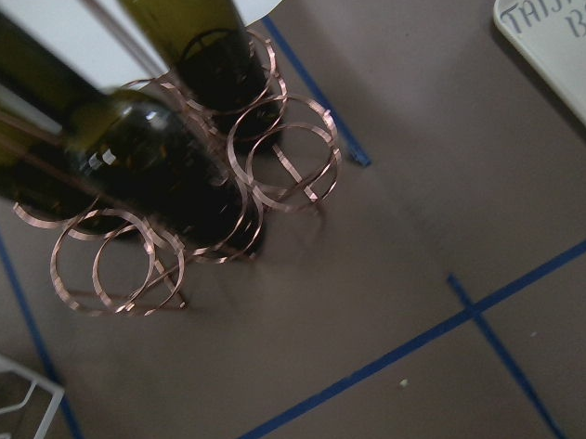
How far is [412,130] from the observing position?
448 millimetres

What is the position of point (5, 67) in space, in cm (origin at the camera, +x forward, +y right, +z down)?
(21.3, -14.3, -7.6)

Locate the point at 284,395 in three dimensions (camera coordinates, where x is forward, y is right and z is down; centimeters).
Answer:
(40.7, -0.8, 16.7)

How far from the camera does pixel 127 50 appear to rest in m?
0.503

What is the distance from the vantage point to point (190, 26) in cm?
30.5

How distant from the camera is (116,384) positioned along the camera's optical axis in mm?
430

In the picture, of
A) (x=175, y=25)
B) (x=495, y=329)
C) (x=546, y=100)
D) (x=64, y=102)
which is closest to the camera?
(x=64, y=102)

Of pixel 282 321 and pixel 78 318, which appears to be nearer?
pixel 282 321

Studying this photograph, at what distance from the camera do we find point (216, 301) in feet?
1.427

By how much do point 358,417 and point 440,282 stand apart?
14.7 centimetres

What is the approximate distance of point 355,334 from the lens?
16.16 inches

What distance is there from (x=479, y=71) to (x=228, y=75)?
269mm

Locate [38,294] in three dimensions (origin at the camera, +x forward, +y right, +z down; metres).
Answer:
(0.463, -0.273, 0.081)

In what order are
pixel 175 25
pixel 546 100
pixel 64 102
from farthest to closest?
pixel 546 100 > pixel 175 25 > pixel 64 102

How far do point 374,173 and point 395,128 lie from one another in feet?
0.174

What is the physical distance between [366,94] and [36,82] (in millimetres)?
326

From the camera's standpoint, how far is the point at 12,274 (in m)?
0.473

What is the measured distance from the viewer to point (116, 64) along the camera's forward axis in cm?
51.3

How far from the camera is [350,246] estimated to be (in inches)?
16.91

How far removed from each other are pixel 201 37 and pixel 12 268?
0.345m

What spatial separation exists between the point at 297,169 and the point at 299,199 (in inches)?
1.27

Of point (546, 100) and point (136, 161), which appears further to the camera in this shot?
point (546, 100)

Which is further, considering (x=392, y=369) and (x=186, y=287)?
(x=186, y=287)
